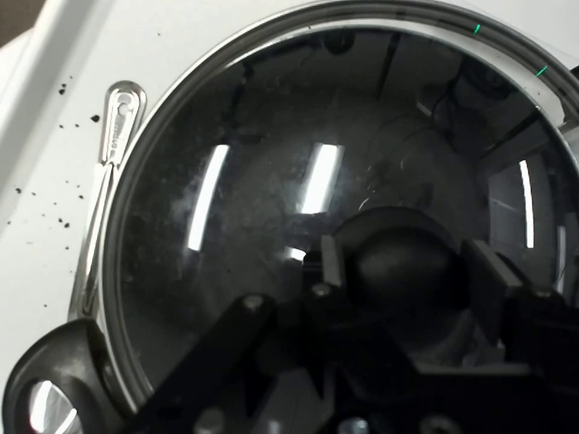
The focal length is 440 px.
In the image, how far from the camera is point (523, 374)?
0.094 metres

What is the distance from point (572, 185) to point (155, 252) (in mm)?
206

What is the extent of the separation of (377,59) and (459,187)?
75mm

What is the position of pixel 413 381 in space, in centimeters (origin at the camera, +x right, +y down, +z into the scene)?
(2.4, 3.2, 8.5)

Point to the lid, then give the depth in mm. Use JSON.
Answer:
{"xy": [367, 174], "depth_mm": 213}

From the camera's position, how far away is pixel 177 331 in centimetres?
21.7

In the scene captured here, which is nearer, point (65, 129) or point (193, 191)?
point (193, 191)

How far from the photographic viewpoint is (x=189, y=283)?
0.717ft

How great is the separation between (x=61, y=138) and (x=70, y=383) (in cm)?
19.7

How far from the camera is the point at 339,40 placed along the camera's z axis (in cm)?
21.7

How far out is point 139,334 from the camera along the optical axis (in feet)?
0.707

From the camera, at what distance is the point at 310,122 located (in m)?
0.218

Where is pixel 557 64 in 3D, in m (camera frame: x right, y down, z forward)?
(0.128, -0.073, 0.203)

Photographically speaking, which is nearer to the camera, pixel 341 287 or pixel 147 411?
pixel 147 411

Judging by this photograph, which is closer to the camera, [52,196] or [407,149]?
[407,149]

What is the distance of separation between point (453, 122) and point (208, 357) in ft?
0.556

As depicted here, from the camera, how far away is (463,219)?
21.1 centimetres

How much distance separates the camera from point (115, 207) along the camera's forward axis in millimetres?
214
